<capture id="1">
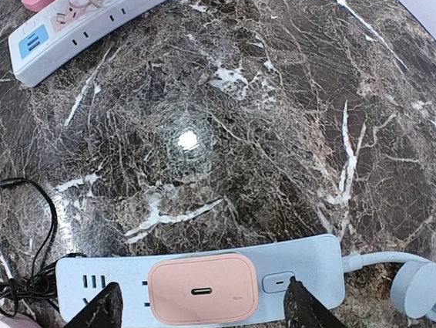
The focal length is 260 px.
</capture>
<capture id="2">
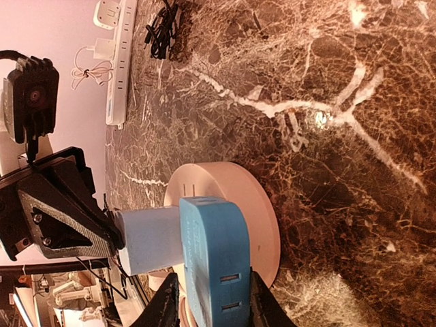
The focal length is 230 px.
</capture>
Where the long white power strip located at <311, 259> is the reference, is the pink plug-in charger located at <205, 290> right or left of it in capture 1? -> left
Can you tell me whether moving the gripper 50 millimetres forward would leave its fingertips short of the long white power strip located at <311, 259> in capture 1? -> no
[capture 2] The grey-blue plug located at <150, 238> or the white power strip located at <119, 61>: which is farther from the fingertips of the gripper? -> white power strip
